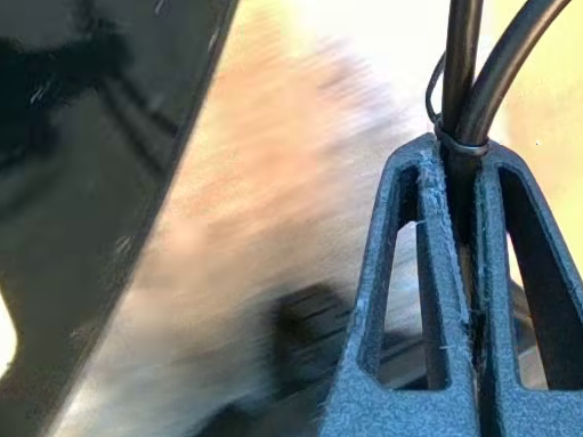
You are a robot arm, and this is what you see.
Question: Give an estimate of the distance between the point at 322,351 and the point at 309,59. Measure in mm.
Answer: 280

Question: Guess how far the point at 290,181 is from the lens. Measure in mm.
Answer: 723

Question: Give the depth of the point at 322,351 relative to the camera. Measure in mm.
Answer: 727

